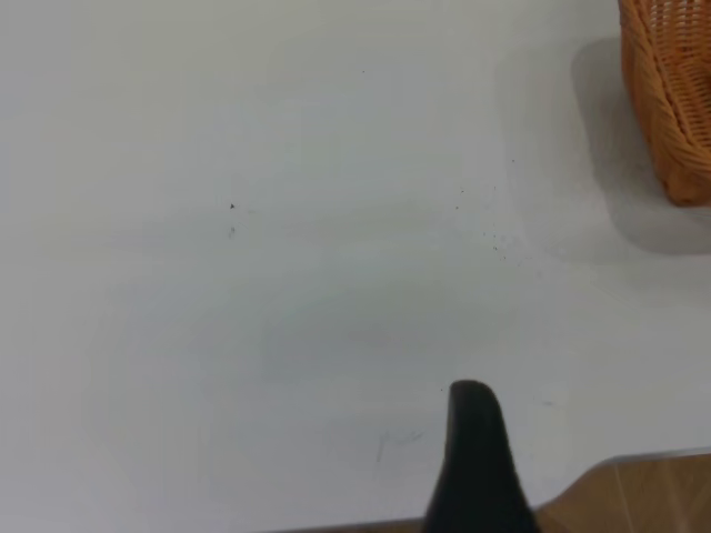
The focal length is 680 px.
The spot at <553, 270> has a depth from the camera of 0.47 meters.
The spot at <93, 505> has a depth from the camera of 0.41 meters.
The spot at <96, 331> has a depth from the camera of 0.46 meters.
The spot at <41, 30> has a depth from the camera of 0.59 meters.
